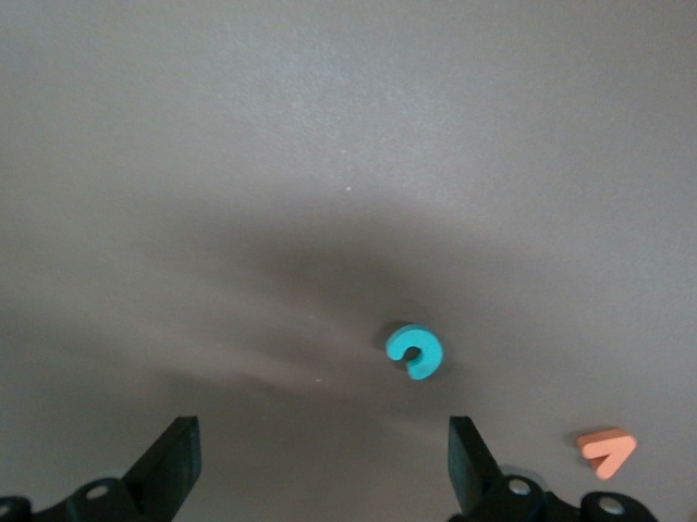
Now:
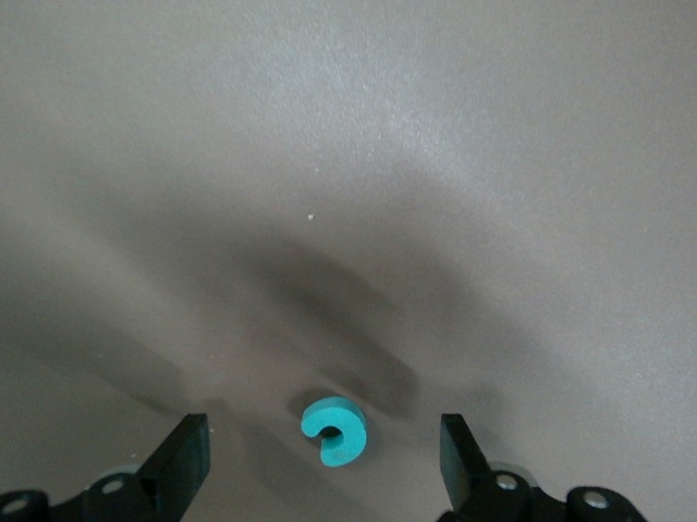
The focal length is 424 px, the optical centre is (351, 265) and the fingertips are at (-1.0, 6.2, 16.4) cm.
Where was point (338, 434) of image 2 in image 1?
[418, 353]
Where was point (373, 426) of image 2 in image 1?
[446, 344]
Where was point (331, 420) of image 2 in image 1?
[412, 342]
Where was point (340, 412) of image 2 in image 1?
[418, 334]
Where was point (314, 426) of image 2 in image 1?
[398, 350]
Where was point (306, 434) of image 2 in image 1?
[392, 358]
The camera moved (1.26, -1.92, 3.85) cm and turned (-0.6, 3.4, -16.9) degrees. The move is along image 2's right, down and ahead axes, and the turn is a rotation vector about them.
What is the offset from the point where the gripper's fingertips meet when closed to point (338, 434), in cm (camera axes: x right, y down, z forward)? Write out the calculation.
Match in image 1: (418, 353)
Lens distortion: small
Without the rotation = (418, 353) rotated by (0.6, -3.4, 16.9) degrees = (365, 360)
Shift in y = 360 − 434 = -74 px
Pixels from centre = 360 − 265 = 95 px
Depth = (focal length × move down − pixels from centre × move ahead) / shift = (424 × (-1.92) − 95 × 3.85) / (-74) = (-814.08 − 365.75) / (-74) = -1179.83 / (-74) = 15.9 cm
Right of the camera = (x − centre x) × depth / focal length = (338 − 351) × 15.9 / 424 = -0.5 cm
Down from the camera = (y − centre y) × depth / focal length = (434 − 265) × 15.9 / 424 = 6.3 cm
From the fingertips = (right, down, depth) − fingertips = (-0.5, 6.3, 15.9) − (-1.0, 6.2, 16.4) = (0.5, 0.1, -0.5) cm
If I closed now, would that point be between the fingertips? yes
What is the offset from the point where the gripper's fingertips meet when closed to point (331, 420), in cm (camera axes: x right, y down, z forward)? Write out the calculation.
Match in image 1: (412, 342)
Lens distortion: small
Without the rotation = (412, 342) rotated by (0.6, -3.4, 16.9) degrees = (363, 348)
Shift in y = 348 − 420 = -72 px
Pixels from centre = 348 − 265 = 83 px
Depth = (focal length × move down − pixels from centre × move ahead) / shift = (424 × (-1.92) − 83 × 3.85) / (-72) = (-814.08 − 319.55) / (-72) = -1133.63 / (-72) = 15.7 cm
Right of the camera = (x − centre x) × depth / focal length = (331 − 351) × 15.7 / 424 = -0.7 cm
Down from the camera = (y − centre y) × depth / focal length = (420 − 265) × 15.7 / 424 = 5.7 cm
From the fingertips = (right, down, depth) − fingertips = (-0.7, 5.7, 15.7) − (-1.0, 6.2, 16.4) = (0.3, -0.5, -0.7) cm
If I closed now, would that point be between the fingertips? yes
